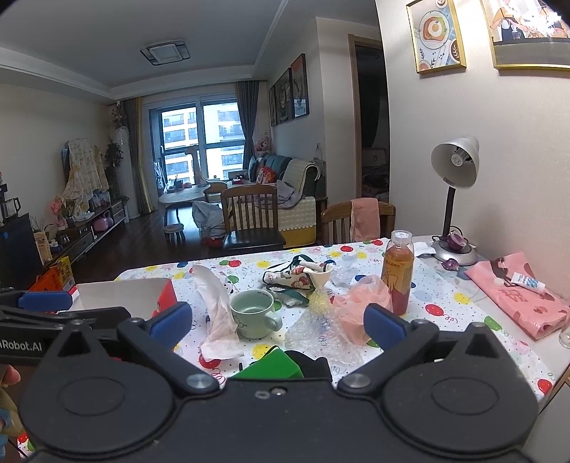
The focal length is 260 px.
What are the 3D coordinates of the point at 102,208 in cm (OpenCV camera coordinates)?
(-268.3, -52.4, 337.7)

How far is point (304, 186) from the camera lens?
7.558 ft

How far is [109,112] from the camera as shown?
380.3cm

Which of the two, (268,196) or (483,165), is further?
(268,196)

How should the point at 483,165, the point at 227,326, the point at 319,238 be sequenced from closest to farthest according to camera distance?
1. the point at 227,326
2. the point at 483,165
3. the point at 319,238

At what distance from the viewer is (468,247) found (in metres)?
0.727

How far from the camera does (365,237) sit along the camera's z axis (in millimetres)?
1354

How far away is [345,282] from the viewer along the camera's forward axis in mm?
680

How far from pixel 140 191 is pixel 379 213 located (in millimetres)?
4605

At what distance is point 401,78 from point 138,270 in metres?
1.434

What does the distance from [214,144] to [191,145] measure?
455 millimetres

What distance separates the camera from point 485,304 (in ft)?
1.649

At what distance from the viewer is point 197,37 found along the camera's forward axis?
245.2 centimetres

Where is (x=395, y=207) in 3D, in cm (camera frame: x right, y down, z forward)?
(63.7, -19.7, 133.8)

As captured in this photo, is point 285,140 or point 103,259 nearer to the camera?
point 103,259

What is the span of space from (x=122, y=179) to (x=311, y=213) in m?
3.804

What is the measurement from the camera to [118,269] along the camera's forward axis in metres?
2.507

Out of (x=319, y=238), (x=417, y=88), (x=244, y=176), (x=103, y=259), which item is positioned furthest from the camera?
(x=244, y=176)

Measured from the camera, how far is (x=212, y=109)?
4667mm

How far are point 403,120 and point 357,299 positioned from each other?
1.070m

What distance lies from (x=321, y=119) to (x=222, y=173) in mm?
3382

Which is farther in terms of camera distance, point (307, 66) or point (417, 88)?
point (307, 66)

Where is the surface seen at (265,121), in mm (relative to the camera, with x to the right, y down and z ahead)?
(-251, -2329, 4698)
